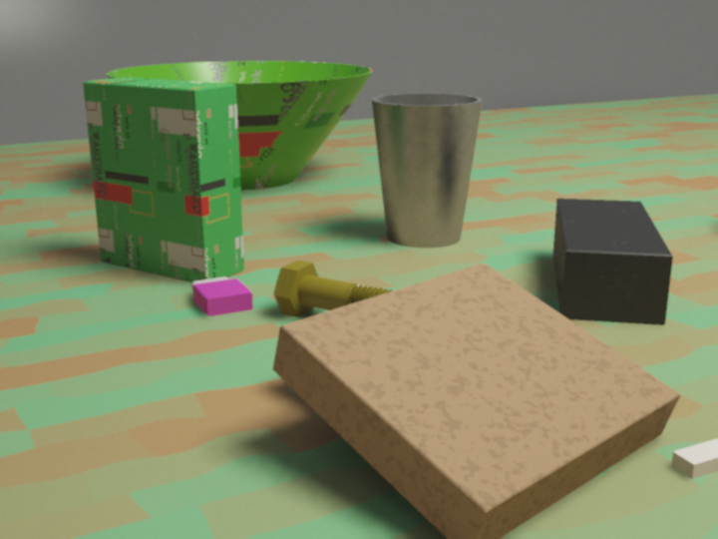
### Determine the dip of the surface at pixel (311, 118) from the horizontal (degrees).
54 degrees

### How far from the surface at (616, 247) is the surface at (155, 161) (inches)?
9.8 inches

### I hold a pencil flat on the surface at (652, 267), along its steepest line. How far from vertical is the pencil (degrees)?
0 degrees

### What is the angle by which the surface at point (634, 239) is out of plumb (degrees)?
90 degrees

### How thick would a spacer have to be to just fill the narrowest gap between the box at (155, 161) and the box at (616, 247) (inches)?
7.1 inches

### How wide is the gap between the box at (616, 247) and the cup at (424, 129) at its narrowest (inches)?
2.3 inches

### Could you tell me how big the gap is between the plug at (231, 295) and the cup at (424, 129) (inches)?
5.1 inches

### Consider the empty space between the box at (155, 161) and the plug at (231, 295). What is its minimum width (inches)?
0.4 inches

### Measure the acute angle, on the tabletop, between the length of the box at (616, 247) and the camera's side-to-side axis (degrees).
80 degrees

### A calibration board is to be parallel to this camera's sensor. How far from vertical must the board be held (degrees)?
18 degrees

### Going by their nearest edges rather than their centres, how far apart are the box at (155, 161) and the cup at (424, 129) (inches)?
3.8 inches

